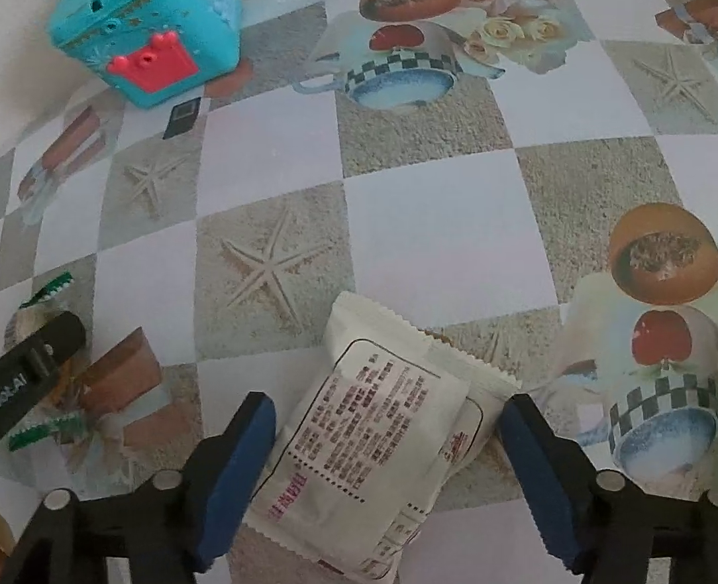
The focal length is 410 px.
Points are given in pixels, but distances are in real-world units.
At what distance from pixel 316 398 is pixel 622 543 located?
0.088 m

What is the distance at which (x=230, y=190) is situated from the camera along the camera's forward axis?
163mm

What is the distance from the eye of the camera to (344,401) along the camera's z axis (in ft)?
0.372

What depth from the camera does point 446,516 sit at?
0.378ft

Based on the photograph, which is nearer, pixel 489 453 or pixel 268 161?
pixel 489 453

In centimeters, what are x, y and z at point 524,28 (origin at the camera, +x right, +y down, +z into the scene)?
(7.8, -12.7, 15.4)

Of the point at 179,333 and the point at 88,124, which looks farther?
the point at 88,124

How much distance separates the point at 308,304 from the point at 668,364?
13.0cm

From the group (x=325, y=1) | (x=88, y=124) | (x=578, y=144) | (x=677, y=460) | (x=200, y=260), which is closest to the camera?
(x=677, y=460)

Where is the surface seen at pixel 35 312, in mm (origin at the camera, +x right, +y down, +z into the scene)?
(-159, 10, 153)

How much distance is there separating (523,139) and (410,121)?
45 millimetres

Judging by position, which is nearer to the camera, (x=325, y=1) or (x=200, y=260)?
(x=200, y=260)

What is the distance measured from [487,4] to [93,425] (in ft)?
0.915

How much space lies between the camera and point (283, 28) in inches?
7.32

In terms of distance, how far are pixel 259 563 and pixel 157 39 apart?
0.222 m

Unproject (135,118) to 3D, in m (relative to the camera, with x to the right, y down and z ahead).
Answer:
(-0.131, -0.100, 0.196)

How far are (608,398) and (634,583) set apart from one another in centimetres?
8.2

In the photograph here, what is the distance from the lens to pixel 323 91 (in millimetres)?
167

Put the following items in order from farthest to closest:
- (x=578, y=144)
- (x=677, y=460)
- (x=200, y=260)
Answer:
(x=200, y=260) → (x=578, y=144) → (x=677, y=460)

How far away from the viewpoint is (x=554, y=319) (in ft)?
0.402

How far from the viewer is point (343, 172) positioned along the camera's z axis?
153mm

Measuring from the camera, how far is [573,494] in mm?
65

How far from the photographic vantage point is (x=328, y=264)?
145 mm
